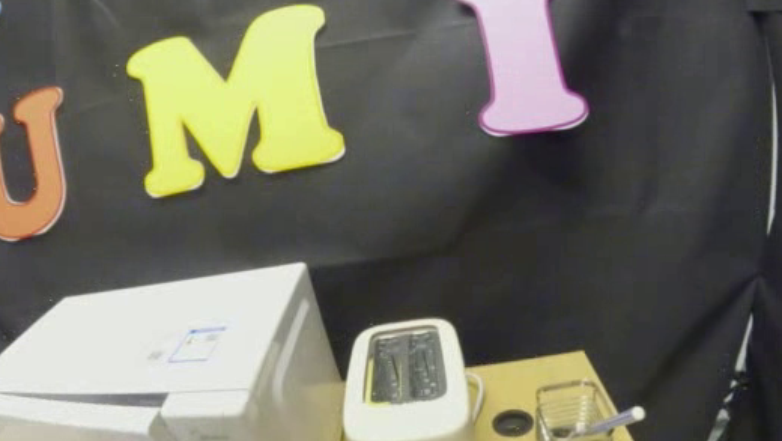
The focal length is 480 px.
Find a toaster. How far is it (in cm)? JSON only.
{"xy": [412, 407], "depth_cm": 45.2}
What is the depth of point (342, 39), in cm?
67.5
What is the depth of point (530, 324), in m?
0.848
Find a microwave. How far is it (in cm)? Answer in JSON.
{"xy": [166, 384], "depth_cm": 37.4}
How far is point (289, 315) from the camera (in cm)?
51.0
